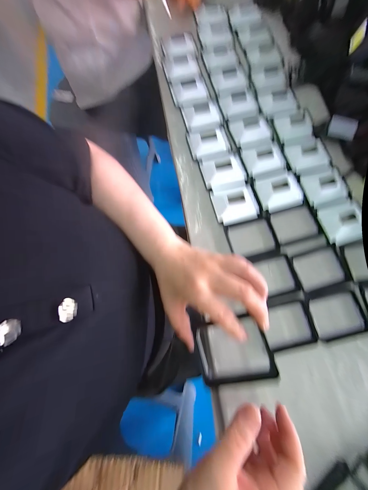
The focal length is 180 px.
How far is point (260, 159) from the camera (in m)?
0.322
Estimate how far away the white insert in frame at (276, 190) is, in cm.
31.2
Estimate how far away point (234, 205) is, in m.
0.298
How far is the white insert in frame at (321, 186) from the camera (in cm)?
31.4
